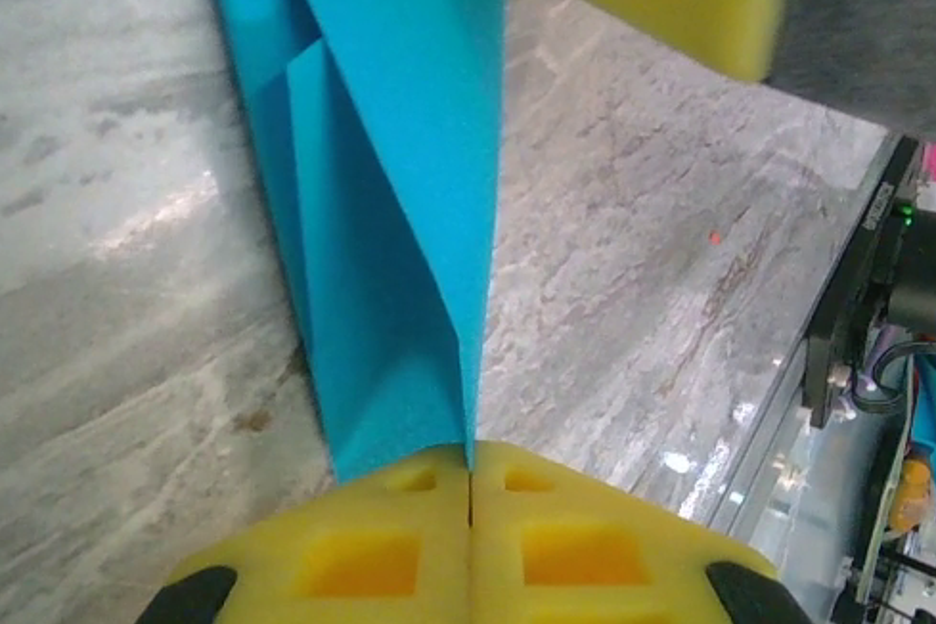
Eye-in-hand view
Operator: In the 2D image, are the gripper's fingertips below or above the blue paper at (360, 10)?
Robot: Below.
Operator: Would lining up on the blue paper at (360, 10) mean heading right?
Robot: Nope.
